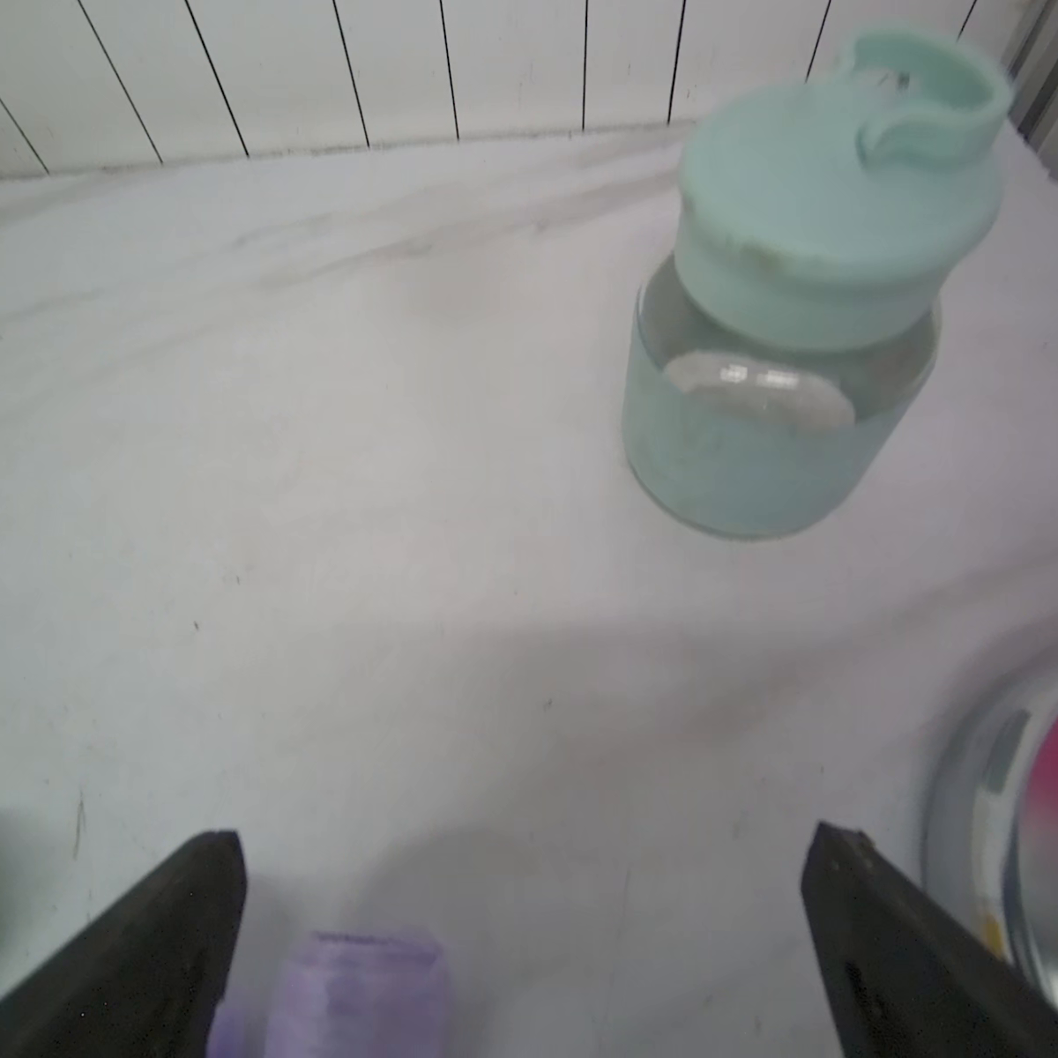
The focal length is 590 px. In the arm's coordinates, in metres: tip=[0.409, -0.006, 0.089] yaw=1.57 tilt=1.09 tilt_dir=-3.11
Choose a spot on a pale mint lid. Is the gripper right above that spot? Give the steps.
Pale mint lid: pixel (794, 302)
Going straight down, the gripper lands at: (537, 911)
Gap right in the image ≈ 0.060 m
Gap up in the image ≈ 0.102 m
Image right, in the arm's axes = (cos(yaw), sin(yaw)) = (cos(1.57), sin(1.57)) = (0.001, 1.000)
Image up, in the arm's axes = (-sin(yaw), cos(yaw)) = (-1.000, 0.001)
Move = gap right × image right + gap up × image up = 0.060 × (0.001, 1.000) + 0.102 × (-1.000, 0.001) = (-0.102, 0.060) m
New position = tip + move = (0.409, -0.006) + (-0.102, 0.060) = (0.307, 0.054) m
Length of the move = √((-0.102)² + 0.060²) = 0.118 m
Lined up (within 0.02 m)? 0.118 ≥ 0.02, so no
